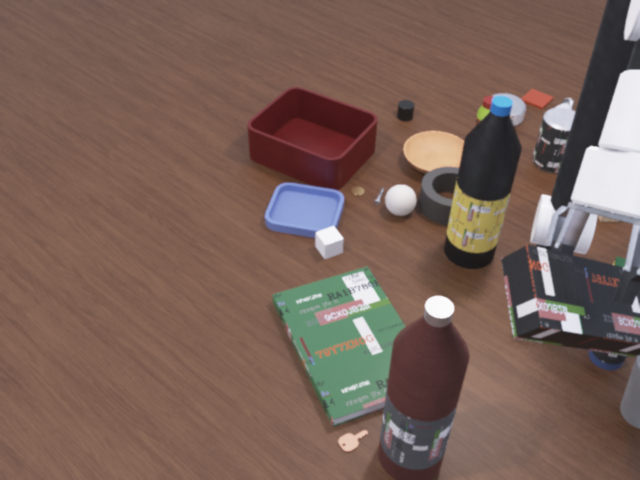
Distance from camera to the cylinder at (405, 110) minus distance to the key at (350, 441): what is it? Answer in metres. Just the number.
0.53

Depth to the can at (552, 139), please. Answer in metres. Just the number.
1.38

Next, the distance between the can at (552, 139) and the cylinder at (405, 110). Answer in metres. Just the number.
0.31

The surface at (392, 166) closer than the surface at (631, 277)? Return a boolean.
false

